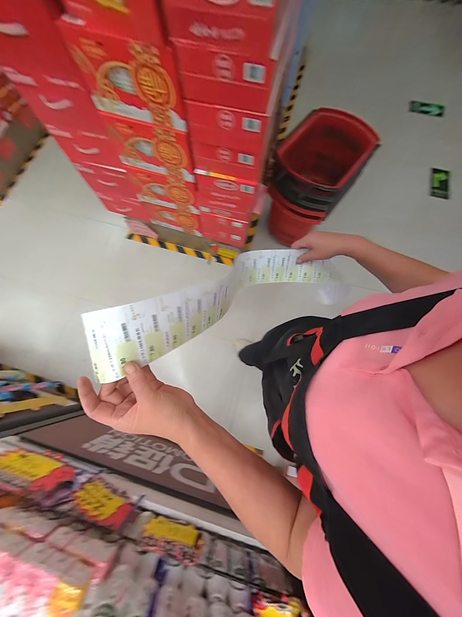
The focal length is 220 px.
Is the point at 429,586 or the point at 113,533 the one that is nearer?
the point at 429,586

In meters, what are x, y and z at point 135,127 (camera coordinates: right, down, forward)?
(-0.348, -0.662, 0.793)

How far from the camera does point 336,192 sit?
0.99 metres

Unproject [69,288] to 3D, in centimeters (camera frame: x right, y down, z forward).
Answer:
(-108.7, -13.8, 146.4)

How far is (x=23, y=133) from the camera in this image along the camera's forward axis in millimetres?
1529

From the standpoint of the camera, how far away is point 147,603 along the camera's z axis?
1.281 ft

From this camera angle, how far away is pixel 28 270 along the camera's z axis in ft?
5.06

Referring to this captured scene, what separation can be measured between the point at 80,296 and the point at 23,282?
432mm

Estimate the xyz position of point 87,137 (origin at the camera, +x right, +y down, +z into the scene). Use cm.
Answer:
(-59.1, -70.6, 89.5)

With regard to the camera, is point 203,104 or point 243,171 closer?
point 203,104

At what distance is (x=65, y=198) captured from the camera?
1636 millimetres

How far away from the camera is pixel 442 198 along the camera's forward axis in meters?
1.65

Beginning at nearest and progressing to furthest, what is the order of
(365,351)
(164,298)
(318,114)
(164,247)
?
(365,351) < (164,298) < (318,114) < (164,247)

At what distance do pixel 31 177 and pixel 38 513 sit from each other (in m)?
2.21

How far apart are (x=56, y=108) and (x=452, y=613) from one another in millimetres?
1367

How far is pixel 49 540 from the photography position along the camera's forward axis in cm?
42.6

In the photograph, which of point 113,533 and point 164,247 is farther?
point 164,247

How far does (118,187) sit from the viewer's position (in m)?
1.12

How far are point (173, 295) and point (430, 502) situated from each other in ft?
0.99

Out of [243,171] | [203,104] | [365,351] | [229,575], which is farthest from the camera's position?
[243,171]

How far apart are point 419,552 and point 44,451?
915 millimetres

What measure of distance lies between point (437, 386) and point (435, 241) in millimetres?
2171

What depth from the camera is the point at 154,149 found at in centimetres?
85.1
